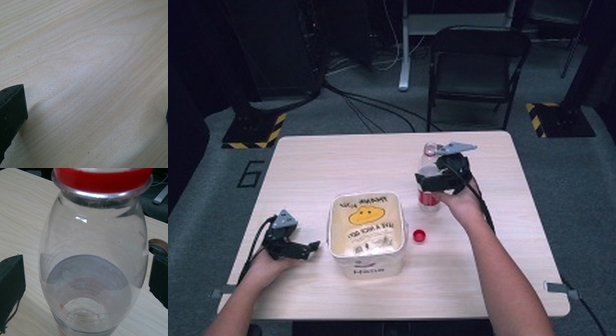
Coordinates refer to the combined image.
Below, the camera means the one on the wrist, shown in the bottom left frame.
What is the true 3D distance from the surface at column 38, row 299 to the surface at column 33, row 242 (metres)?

0.123 metres.

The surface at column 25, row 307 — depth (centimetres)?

22.4 centimetres.

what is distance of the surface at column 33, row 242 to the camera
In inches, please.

12.1 inches.

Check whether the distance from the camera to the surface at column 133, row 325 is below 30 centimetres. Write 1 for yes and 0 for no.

1

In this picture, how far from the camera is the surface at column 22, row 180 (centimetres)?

46.2 centimetres.

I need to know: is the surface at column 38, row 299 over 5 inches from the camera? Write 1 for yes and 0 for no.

1

